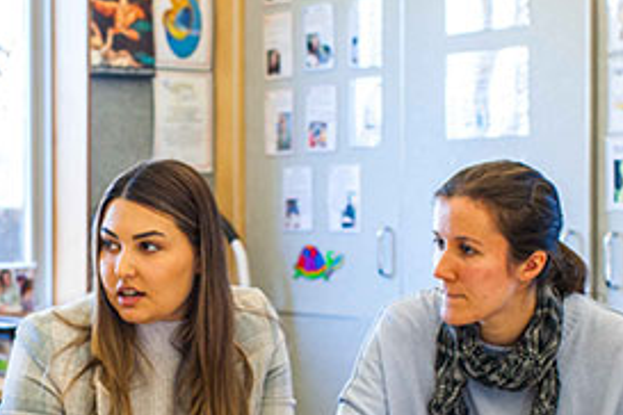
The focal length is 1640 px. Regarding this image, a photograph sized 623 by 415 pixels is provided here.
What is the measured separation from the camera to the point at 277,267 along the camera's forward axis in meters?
4.64

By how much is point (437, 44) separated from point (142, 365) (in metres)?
1.83

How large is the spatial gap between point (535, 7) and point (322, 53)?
2.28 ft

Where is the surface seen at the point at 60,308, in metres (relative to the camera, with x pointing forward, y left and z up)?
(2.68, 0.41, -0.17)

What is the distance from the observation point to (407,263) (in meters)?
4.29

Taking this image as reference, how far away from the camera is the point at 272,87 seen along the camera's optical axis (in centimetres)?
467

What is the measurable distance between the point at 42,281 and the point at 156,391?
6.75ft

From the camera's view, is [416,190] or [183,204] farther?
[416,190]

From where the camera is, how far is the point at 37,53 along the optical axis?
4673 mm

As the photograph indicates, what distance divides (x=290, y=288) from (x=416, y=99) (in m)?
0.67

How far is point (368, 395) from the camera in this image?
104 inches

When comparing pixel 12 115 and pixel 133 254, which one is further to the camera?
pixel 12 115

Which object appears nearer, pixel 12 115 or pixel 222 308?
pixel 222 308

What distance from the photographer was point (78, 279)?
4.62 meters

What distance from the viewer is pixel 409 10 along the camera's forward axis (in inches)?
171

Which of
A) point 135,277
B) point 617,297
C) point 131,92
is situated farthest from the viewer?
point 131,92

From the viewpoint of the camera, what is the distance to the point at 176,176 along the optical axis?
2687 mm

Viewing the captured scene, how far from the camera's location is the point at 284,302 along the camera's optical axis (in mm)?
4619

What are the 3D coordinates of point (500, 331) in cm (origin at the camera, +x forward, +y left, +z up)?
(261, -30, -20)

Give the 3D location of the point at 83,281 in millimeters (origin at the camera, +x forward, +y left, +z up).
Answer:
(4613, 644, -209)

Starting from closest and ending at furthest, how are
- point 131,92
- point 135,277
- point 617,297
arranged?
point 135,277 → point 617,297 → point 131,92

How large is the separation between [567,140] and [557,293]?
1.36 meters

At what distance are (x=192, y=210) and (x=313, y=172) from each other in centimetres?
186
